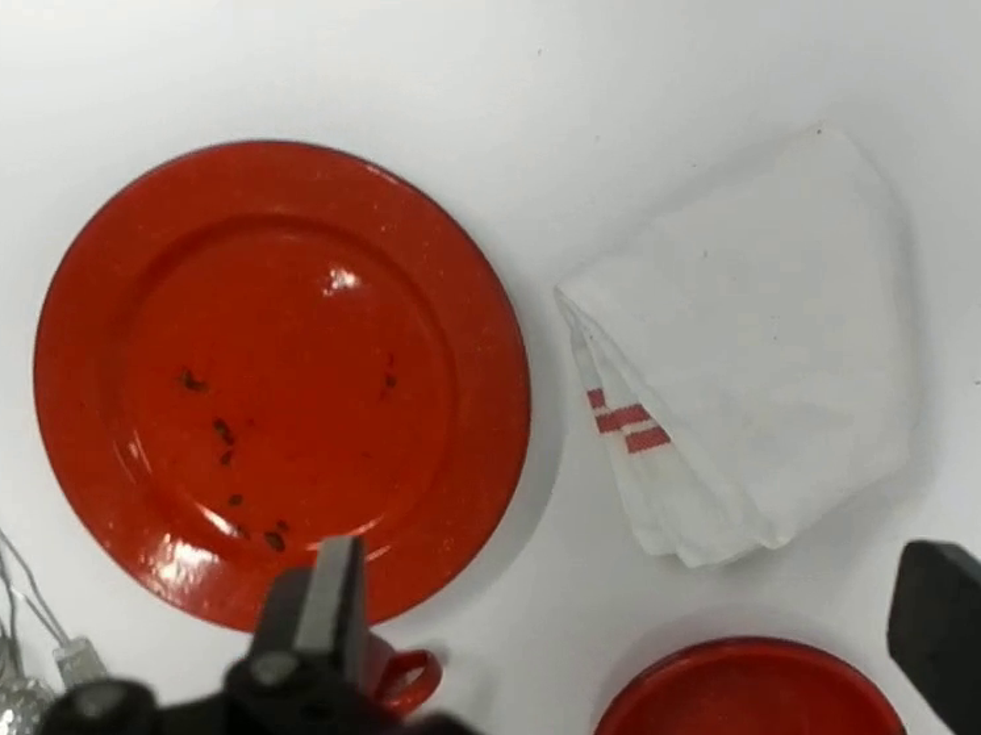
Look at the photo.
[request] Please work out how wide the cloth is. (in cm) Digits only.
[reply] 16.9
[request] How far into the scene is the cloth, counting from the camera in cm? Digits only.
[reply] 49.2
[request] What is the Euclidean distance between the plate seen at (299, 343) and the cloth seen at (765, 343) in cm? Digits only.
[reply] 24.1
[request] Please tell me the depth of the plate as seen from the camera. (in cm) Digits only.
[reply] 51.1
